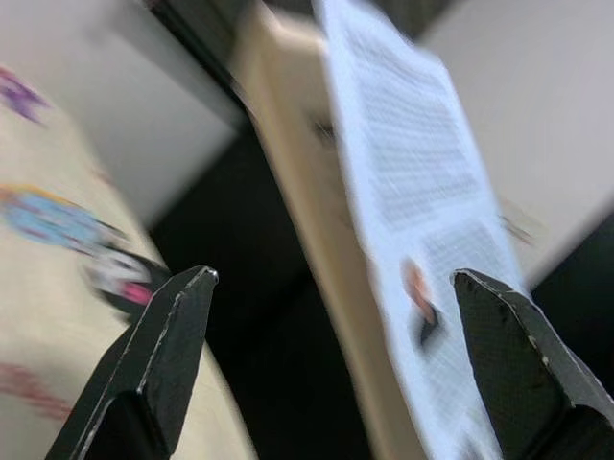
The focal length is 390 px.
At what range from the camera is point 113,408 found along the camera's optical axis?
0.200 ft

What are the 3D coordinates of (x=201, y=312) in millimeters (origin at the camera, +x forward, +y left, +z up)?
(99, 27, -22)

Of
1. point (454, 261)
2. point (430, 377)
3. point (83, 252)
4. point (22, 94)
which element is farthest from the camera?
point (22, 94)

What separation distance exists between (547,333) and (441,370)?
0.263ft

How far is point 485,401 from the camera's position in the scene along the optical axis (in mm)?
88

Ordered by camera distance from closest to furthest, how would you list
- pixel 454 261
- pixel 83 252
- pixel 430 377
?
pixel 430 377, pixel 454 261, pixel 83 252

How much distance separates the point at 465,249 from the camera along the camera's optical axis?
207mm

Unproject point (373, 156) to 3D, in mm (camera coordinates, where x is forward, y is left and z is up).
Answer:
(161, -27, 29)

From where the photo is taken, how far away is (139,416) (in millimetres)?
66

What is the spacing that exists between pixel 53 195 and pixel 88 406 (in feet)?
1.908

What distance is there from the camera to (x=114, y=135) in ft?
3.024

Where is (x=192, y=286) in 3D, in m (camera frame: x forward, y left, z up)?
(0.091, 0.027, -0.014)

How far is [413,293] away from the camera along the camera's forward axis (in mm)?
152

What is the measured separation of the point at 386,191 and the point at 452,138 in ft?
0.345

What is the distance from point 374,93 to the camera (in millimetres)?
177

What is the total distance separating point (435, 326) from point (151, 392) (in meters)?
0.119

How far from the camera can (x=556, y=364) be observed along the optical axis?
69 millimetres

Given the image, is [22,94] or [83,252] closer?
[83,252]

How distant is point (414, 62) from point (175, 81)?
2.746 ft

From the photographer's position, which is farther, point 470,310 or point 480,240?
point 480,240

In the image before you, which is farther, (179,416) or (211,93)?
(211,93)

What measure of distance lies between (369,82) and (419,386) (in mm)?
128

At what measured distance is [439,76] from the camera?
25.9 centimetres
